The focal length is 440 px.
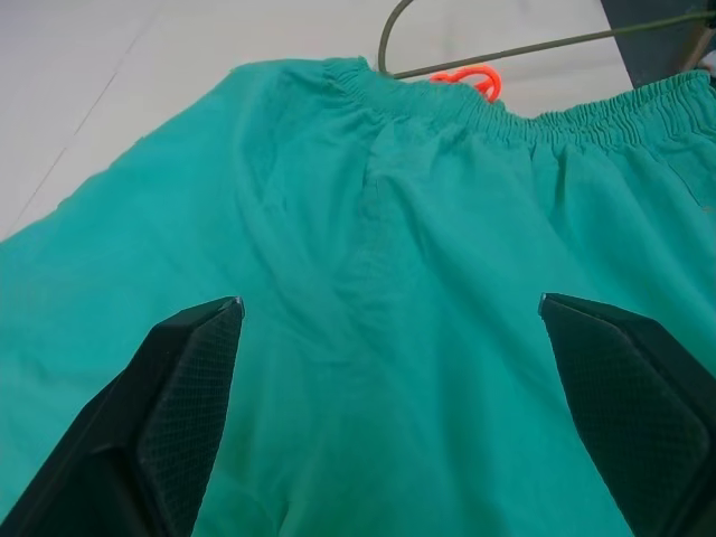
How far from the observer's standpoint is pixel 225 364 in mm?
94

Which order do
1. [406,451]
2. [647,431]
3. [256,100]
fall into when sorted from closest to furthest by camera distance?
[647,431] → [406,451] → [256,100]

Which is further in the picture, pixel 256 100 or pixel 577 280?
pixel 256 100

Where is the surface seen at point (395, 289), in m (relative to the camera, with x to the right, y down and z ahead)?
(0.016, 0.007, 0.190)

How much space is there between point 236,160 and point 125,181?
0.075 meters

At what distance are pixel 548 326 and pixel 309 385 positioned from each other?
9.9cm

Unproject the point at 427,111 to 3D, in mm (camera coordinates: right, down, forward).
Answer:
(40, -91, 247)

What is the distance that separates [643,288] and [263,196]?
0.179 meters

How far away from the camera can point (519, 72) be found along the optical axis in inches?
11.57

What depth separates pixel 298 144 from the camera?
24.9 cm

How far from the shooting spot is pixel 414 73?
0.302m

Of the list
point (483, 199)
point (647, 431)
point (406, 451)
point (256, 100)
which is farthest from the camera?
point (256, 100)

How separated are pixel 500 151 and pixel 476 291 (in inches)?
3.39

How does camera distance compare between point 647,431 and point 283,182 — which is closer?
point 647,431

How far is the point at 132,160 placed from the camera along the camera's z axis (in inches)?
10.28

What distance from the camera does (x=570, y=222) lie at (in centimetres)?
20.3

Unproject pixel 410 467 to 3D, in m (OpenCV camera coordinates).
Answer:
(0.019, 0.070, 0.158)

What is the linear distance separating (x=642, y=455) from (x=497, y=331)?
0.105m

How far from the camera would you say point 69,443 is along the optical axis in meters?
0.059

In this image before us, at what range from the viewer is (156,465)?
0.062m

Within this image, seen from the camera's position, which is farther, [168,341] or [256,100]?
[256,100]

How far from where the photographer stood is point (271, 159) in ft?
0.793

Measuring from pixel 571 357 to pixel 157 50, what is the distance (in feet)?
1.298
